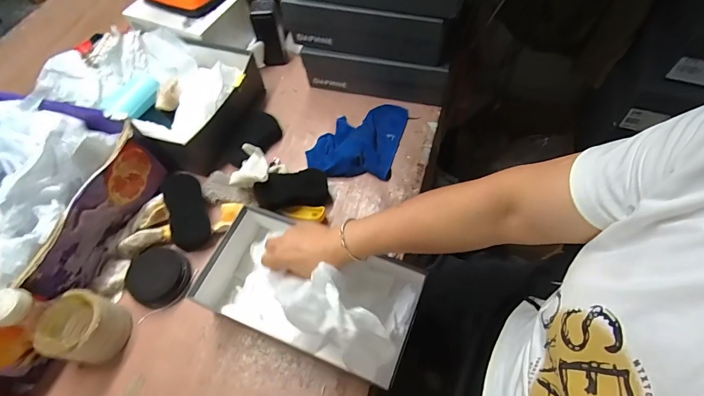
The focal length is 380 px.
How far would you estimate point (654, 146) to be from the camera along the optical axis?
10.27 inches

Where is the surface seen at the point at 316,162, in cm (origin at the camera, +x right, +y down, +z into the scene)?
(-6.5, -6.6, 70.0)

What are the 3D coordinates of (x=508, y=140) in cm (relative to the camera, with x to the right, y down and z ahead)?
(49.1, -18.0, 117.0)

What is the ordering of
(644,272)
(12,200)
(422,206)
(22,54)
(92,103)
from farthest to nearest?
(22,54), (92,103), (12,200), (422,206), (644,272)

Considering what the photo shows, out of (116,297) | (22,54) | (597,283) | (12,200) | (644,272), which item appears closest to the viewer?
(644,272)

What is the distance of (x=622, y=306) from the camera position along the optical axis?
24.4cm

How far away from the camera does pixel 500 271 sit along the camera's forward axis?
0.551 m

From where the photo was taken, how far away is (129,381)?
0.550 m

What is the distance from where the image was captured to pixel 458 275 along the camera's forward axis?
56.1cm

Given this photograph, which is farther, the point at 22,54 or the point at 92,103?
the point at 22,54

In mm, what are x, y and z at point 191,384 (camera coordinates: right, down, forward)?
(-228, 265, 539)

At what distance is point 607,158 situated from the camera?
29.7cm

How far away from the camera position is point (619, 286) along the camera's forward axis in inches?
9.86

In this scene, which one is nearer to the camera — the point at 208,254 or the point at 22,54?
the point at 208,254

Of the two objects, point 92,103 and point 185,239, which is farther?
point 92,103

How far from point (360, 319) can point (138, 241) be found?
413mm

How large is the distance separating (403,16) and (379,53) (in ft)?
0.282

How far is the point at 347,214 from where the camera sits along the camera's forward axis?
657 mm

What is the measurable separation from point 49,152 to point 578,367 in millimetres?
659

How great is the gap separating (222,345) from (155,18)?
0.681 metres

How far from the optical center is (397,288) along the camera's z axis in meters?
0.562

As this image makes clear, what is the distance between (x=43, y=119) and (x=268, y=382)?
55.4cm

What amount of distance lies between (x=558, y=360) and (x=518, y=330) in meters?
0.181
